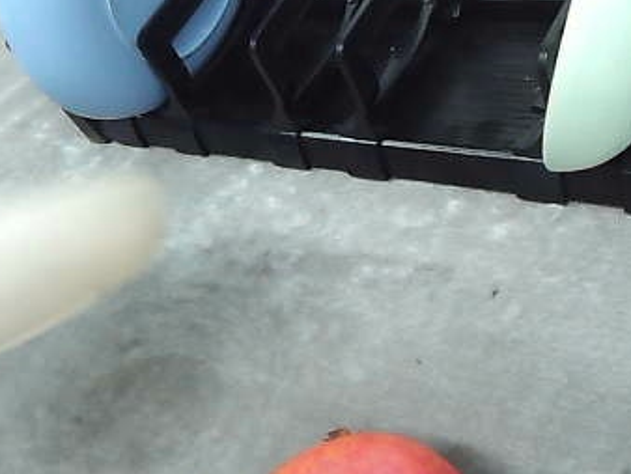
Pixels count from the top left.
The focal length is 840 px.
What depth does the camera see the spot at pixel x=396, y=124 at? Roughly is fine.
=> 41 cm
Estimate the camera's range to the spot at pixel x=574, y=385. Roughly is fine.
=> 30 cm
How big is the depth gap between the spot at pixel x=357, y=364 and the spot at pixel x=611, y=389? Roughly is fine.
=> 6 cm
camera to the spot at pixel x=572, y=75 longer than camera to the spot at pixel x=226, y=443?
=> No
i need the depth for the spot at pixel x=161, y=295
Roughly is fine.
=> 43 cm
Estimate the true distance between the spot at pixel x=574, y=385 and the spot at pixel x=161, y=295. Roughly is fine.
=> 22 cm
